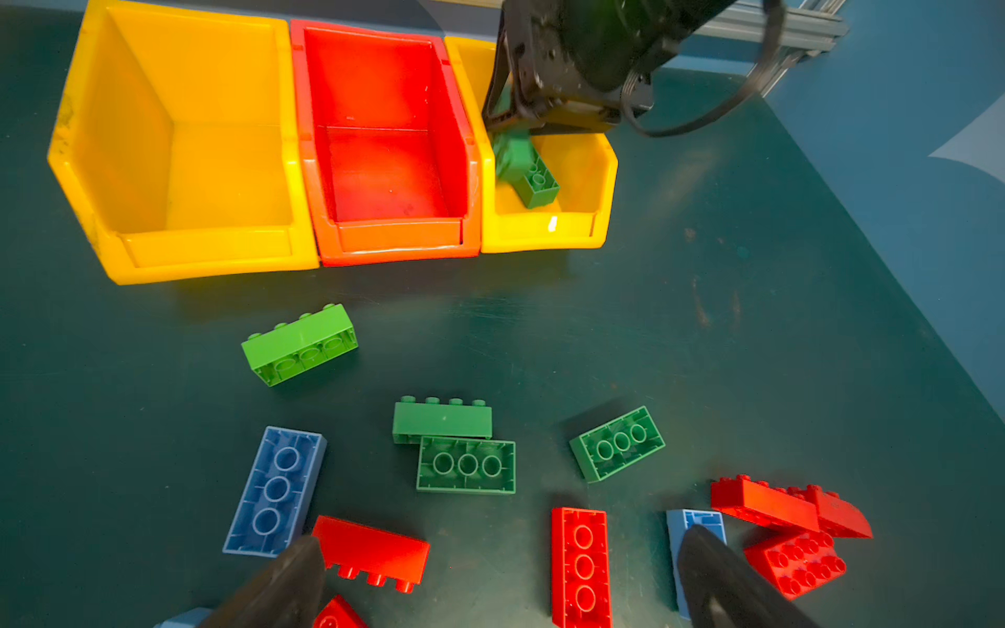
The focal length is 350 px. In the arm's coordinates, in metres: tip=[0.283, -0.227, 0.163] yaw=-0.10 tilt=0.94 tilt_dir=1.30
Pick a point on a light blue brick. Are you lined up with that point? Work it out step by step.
Light blue brick: at (682, 515)
Going straight down, the gripper lands at: (440, 520)
Offset right in the image ≈ 0.168 m
Offset up in the image ≈ 0.002 m
Image right, in the arm's axes = (cos(yaw), sin(yaw)) = (cos(-0.10), sin(-0.10)) = (0.995, -0.100)
Image up, in the arm's axes = (-sin(yaw), cos(yaw)) = (0.100, 0.995)
Move = offset right × image right + offset up × image up = 0.168 × (0.995, -0.100) + 0.002 × (0.100, 0.995) = (0.167, -0.015) m
Goal = tip + move = (0.283, -0.227) + (0.167, -0.015) = (0.450, -0.242) m
Length of the move = √(0.167² + (-0.015)²) = 0.168 m
Lined up (within 0.02 m)? 0.168 ≥ 0.02, so no
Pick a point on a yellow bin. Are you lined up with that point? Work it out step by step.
Yellow bin: at (176, 158)
Going straight down, the gripper lands at: (440, 520)
Offset right in the image ≈ -0.230 m
Offset up in the image ≈ 0.246 m
Image right, in the arm's axes = (cos(yaw), sin(yaw)) = (cos(-0.10), sin(-0.10)) = (0.995, -0.100)
Image up, in the arm's axes = (-sin(yaw), cos(yaw)) = (0.100, 0.995)
Move = offset right × image right + offset up × image up = -0.230 × (0.995, -0.100) + 0.246 × (0.100, 0.995) = (-0.204, 0.268) m
Goal = tip + move = (0.283, -0.227) + (-0.204, 0.268) = (0.079, 0.041) m
Length of the move = √((-0.204)² + 0.268²) = 0.337 m
Lined up (within 0.02 m)? 0.337 ≥ 0.02, so no
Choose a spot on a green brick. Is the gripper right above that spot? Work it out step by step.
Green brick: at (315, 338)
Going straight down, the gripper lands at: (440, 520)
Offset right in the image ≈ -0.089 m
Offset up in the image ≈ 0.099 m
Image right, in the arm's axes = (cos(yaw), sin(yaw)) = (cos(-0.10), sin(-0.10)) = (0.995, -0.100)
Image up, in the arm's axes = (-sin(yaw), cos(yaw)) = (0.100, 0.995)
Move = offset right × image right + offset up × image up = -0.089 × (0.995, -0.100) + 0.099 × (0.100, 0.995) = (-0.079, 0.107) m
Goal = tip + move = (0.283, -0.227) + (-0.079, 0.107) = (0.204, -0.120) m
Length of the move = √((-0.079)² + 0.107²) = 0.133 m
Lined up (within 0.02 m)? 0.133 ≥ 0.02, so no
